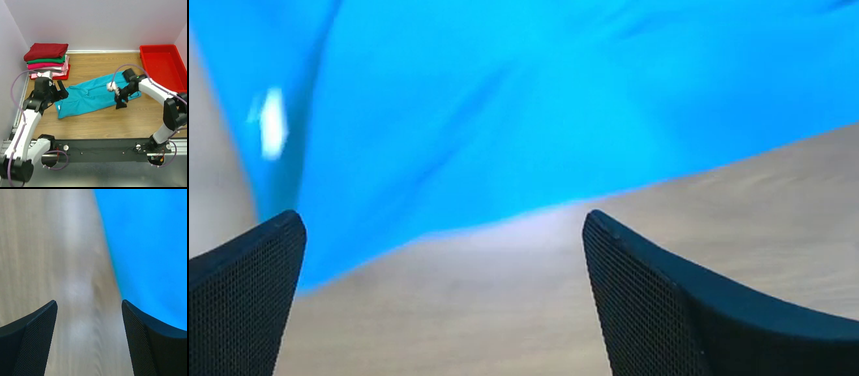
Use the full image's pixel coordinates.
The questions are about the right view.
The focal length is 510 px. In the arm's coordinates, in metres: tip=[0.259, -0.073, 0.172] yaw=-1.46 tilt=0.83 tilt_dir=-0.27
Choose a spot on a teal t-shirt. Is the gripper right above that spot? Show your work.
Teal t-shirt: pixel (563, 34)
Going straight down, the gripper lands at: (351, 158)
Error right in the image ≈ 0.141 m
Error up in the image ≈ 0.076 m
Image right, in the arm's axes = (cos(yaw), sin(yaw)) = (cos(-1.46), sin(-1.46)) = (0.111, -0.994)
Image up, in the arm's axes = (-sin(yaw), cos(yaw)) = (0.994, 0.111)
Move = error right × image right + error up × image up = 0.141 × (0.111, -0.994) + 0.076 × (0.994, 0.111) = (0.091, -0.132) m
New position = tip + move = (0.259, -0.073) + (0.091, -0.132) = (0.350, -0.205) m
Distance to move = √(0.091² + (-0.132)²) = 0.160 m
Lined up (within 0.02 m)? 0.160 ≥ 0.02, so no
